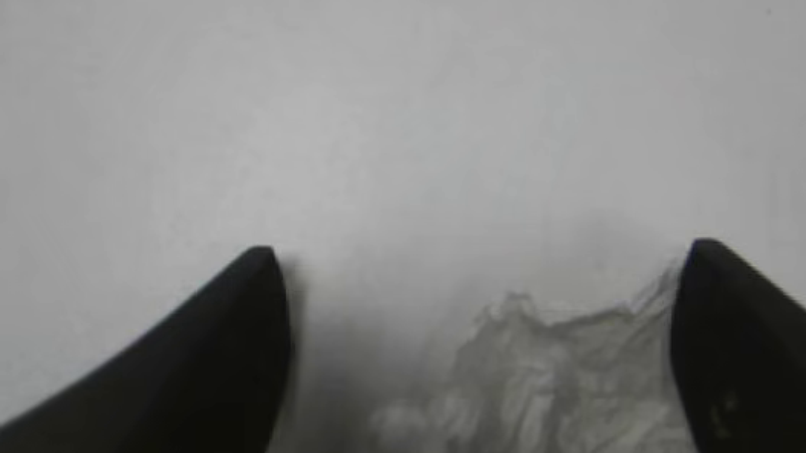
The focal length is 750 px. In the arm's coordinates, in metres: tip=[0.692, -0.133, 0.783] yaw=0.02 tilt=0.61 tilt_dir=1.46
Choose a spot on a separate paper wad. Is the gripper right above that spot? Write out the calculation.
Separate paper wad: at (551, 420)
Where the gripper would land: (485, 311)
Gap right in the image ≈ 0.009 m
Gap up in the image ≈ -0.015 m
Image right, in the arm's axes = (cos(yaw), sin(yaw)) = (cos(0.02), sin(0.02)) = (1.000, 0.020)
Image up, in the arm's axes = (-sin(yaw), cos(yaw)) = (-0.020, 1.000)
Move = gap right * image right + gap up * image up = 0.009 * (1.000, 0.020) + (-0.015) * (-0.020, 1.000) = (0.009, -0.015) m
Target = tip + move = (0.692, -0.133) + (0.009, -0.015) = (0.701, -0.148) m
Distance to move = sqrt(0.009^2 + (-0.015)^2) = 0.017 m
Lined up (within 0.02 m)? 0.017 < 0.02, so yes
